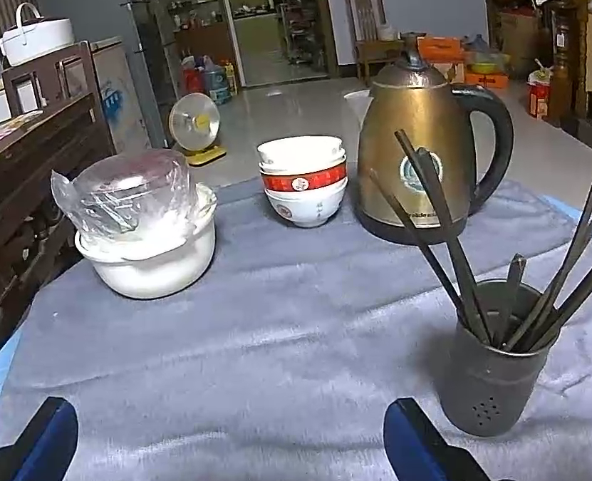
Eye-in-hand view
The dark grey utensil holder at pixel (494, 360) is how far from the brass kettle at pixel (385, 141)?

0.310 m.

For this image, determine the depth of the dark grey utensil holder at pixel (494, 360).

0.258 m.

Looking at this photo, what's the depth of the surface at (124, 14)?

2.361 m.

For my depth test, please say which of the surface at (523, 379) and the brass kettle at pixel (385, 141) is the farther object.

The brass kettle at pixel (385, 141).

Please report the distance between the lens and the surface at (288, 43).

4.616 m.

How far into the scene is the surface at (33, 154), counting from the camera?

0.595 m.

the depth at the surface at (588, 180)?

1.976 m.

